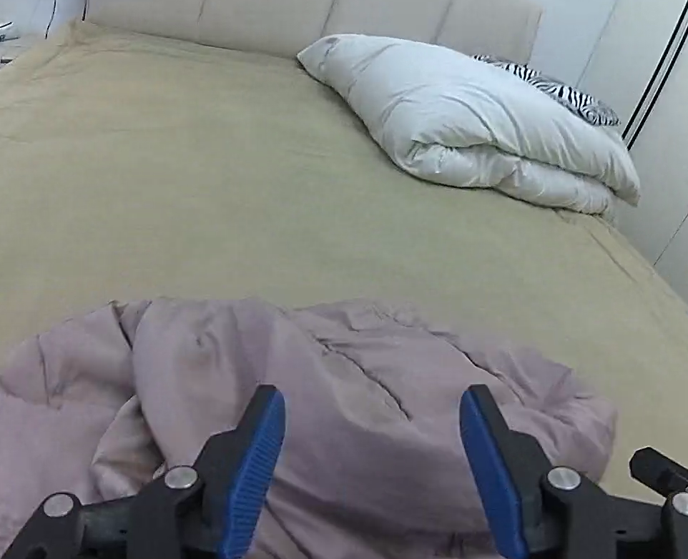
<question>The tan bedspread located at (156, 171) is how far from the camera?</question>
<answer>57.2 centimetres</answer>
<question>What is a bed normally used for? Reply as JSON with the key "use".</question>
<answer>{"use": "sleeping"}</answer>
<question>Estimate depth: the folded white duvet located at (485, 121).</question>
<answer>83.9 centimetres</answer>
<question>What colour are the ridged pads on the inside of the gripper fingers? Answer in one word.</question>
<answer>Blue</answer>
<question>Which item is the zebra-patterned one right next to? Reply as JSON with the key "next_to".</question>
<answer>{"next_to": "folded white bedding"}</answer>
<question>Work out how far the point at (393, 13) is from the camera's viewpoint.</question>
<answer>138.4 centimetres</answer>
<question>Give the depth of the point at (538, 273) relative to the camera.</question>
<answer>72.4 centimetres</answer>
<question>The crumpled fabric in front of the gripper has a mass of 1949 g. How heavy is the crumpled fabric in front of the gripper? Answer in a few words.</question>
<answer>1949 g</answer>
